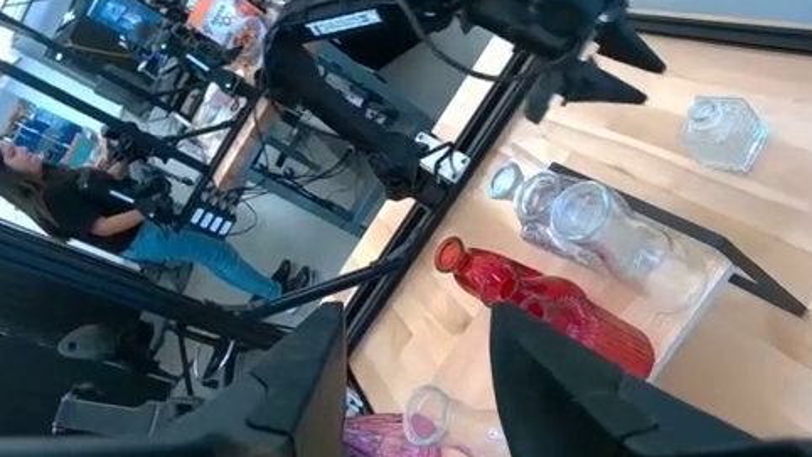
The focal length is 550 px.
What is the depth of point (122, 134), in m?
2.343
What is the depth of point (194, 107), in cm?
260.3
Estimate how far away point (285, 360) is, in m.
0.079
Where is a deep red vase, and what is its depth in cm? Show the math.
Pixel: (487, 274)
Edges: (436, 249), (653, 352)
Span in the image = √((653 − 436)² + (352 − 249)²) = 240 px
True span ≈ 20.5 cm
Distance = focal length × true span / span in the image = 550 × 20.5 / 240 = 47.0 cm
